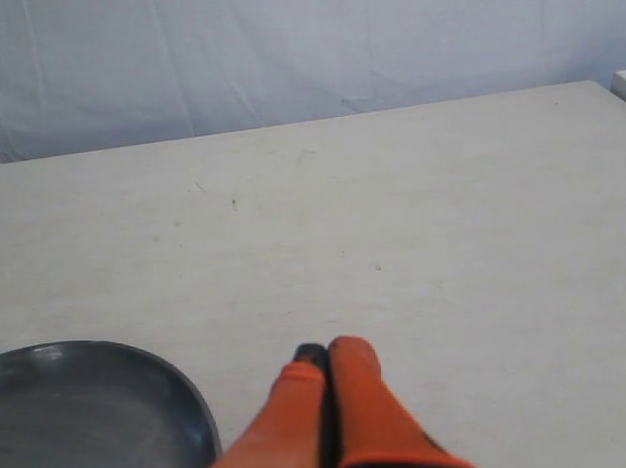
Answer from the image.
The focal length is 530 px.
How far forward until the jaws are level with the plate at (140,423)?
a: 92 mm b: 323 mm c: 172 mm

c

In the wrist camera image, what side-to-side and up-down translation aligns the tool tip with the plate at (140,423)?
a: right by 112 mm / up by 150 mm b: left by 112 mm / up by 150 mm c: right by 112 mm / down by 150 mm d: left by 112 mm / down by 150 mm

d

